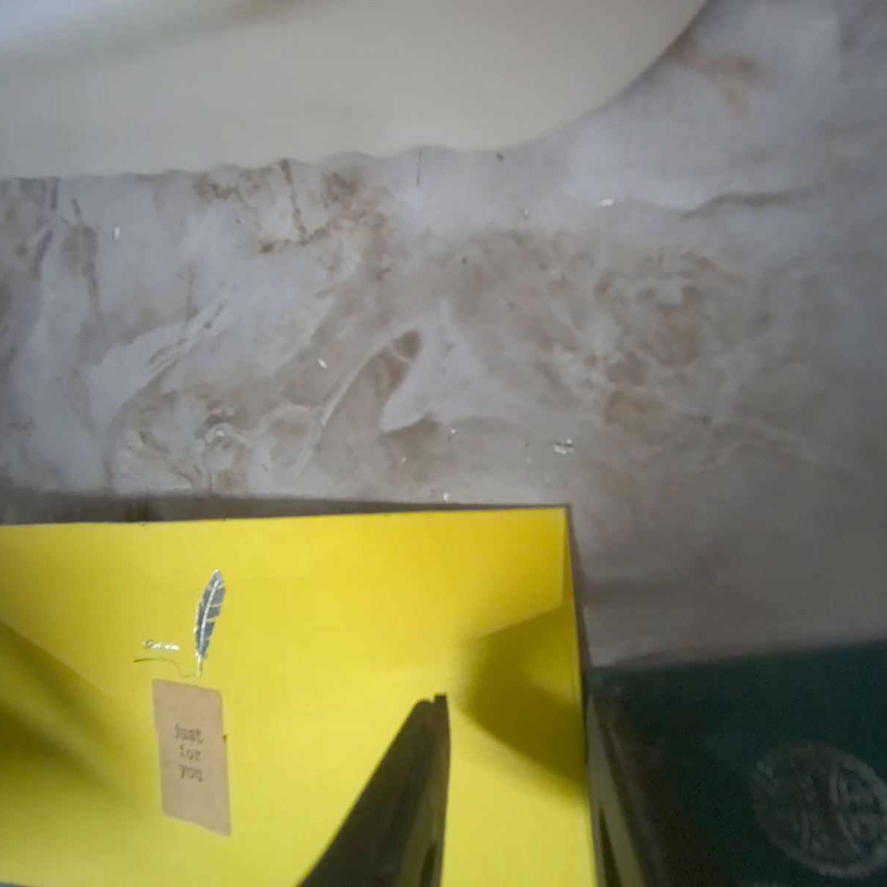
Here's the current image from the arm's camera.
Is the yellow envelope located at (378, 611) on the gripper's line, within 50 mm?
yes
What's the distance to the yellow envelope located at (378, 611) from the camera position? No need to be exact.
109 mm
